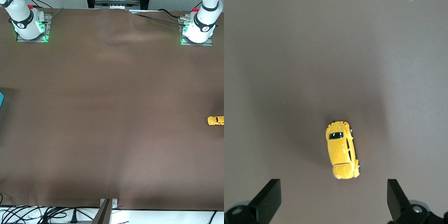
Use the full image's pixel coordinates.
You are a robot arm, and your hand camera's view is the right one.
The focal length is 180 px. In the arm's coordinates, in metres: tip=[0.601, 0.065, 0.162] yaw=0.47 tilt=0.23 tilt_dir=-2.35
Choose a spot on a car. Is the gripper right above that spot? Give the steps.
Car: pixel (342, 156)
Going straight down, the gripper lands at: (360, 133)
Error right in the image ≈ -0.023 m
Error up in the image ≈ -0.030 m
Image right, in the arm's axes = (cos(yaw), sin(yaw)) = (cos(0.47), sin(0.47)) = (0.892, 0.453)
Image up, in the arm's axes = (-sin(yaw), cos(yaw)) = (-0.453, 0.892)
Move = error right × image right + error up × image up = -0.023 × (0.892, 0.453) + (-0.030) × (-0.453, 0.892) = (-0.007, -0.037) m
Target = tip + move = (0.601, 0.065) + (-0.007, -0.037) = (0.594, 0.028) m
Distance to move = √((-0.007)² + (-0.037)²) = 0.038 m
Lined up (within 0.02 m)? 0.038 ≥ 0.02, so no
